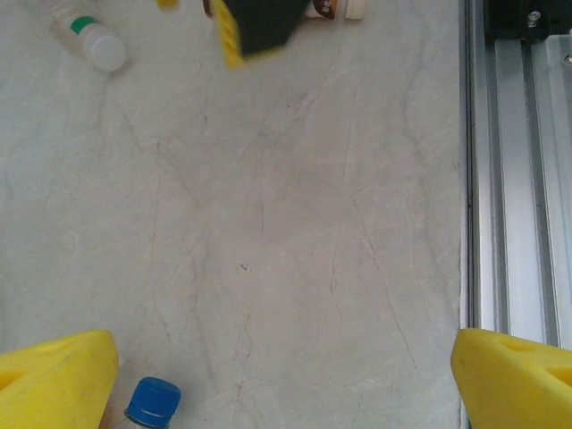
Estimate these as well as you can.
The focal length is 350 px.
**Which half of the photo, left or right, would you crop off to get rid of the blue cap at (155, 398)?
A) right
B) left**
B

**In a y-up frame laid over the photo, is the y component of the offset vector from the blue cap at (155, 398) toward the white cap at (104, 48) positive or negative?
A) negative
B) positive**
B

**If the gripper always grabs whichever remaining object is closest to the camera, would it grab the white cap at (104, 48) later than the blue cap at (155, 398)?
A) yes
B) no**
A

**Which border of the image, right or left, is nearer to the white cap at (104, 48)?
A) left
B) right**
A

